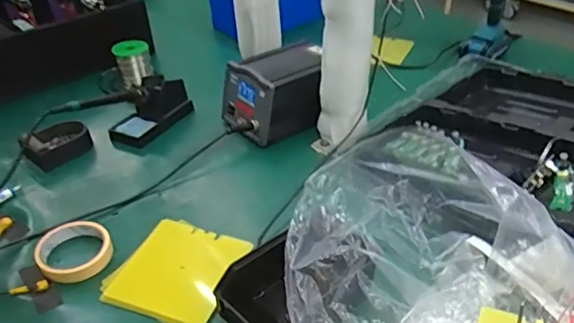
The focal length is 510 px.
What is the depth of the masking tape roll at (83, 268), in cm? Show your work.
Edge pixels: (33, 251), (114, 251)
Real size ~ 10.3 cm
Size in pixels = 114 - 33 = 81 px
Distance from the camera = focal length * real size / size in pixels = 510 * 10.3 / 81 = 64.9 cm
